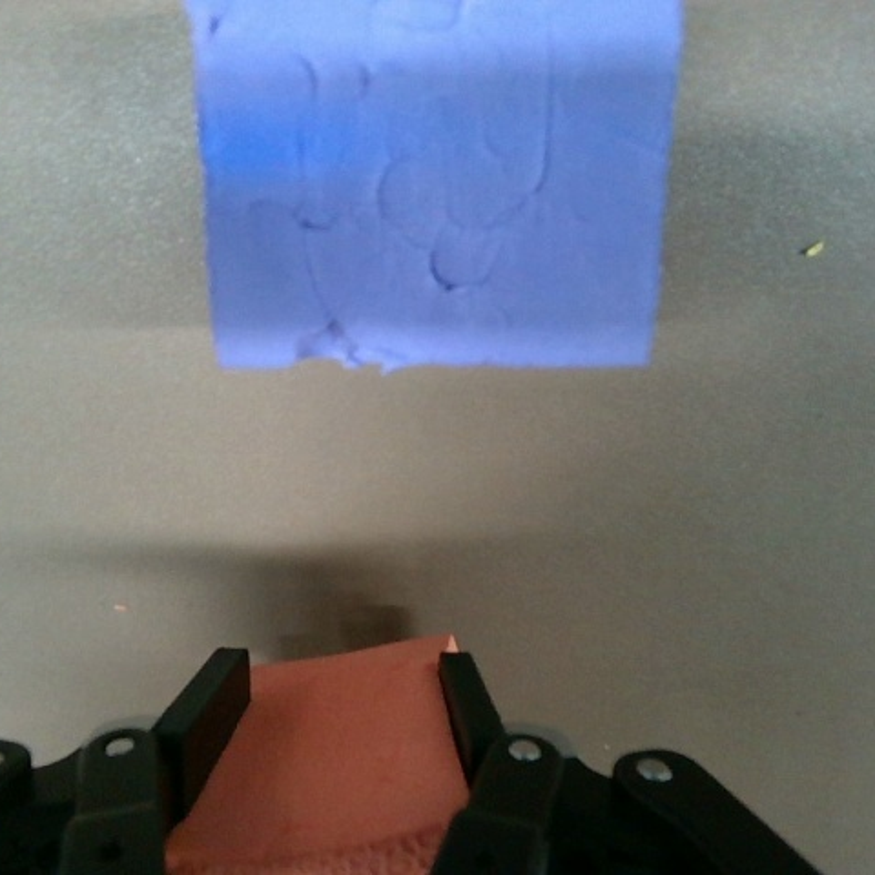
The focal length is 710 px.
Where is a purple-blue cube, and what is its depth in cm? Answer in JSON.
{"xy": [438, 181], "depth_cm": 9.1}
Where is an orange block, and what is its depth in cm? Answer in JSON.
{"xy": [330, 751], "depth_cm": 13.8}
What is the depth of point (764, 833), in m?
0.095
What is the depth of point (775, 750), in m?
0.194
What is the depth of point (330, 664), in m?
0.164
